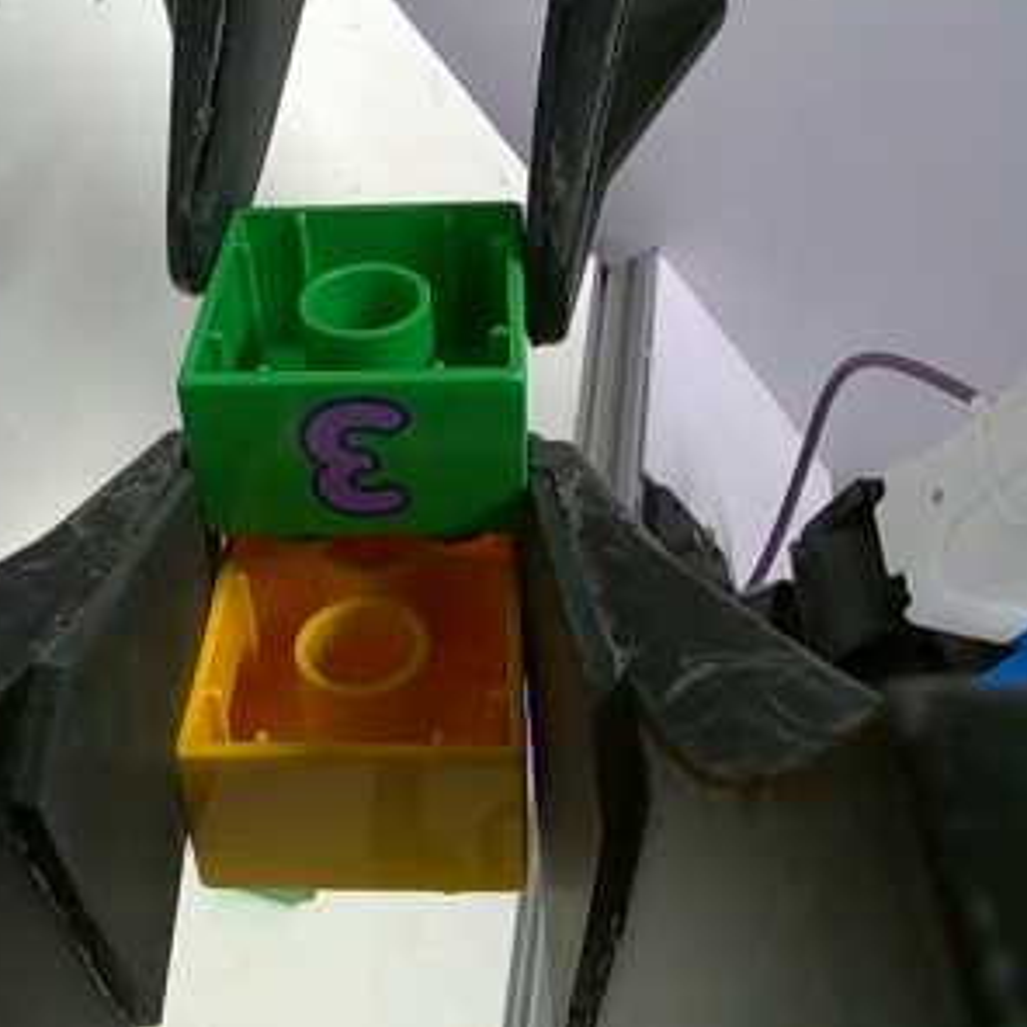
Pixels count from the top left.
> Is the green brick at pixel [355, 372] more than 3 inches wide? Reply YES or NO.
NO
> In the image, to move the green brick at pixel [355, 372] to the yellow lego at pixel [355, 733], is the direction down or up?
down
